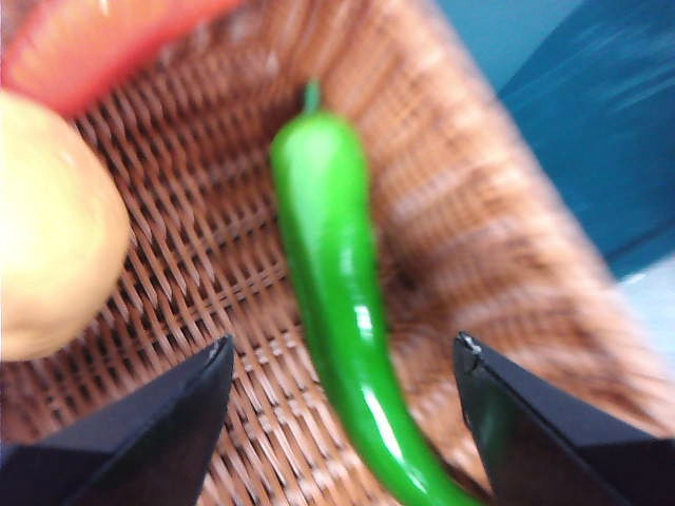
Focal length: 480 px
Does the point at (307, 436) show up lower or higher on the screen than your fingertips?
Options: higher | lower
lower
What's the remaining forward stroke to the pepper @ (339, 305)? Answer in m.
0.014 m
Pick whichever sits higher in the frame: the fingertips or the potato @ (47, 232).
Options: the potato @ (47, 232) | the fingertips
the potato @ (47, 232)
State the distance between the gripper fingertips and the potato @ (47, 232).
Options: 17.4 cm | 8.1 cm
8.1 cm
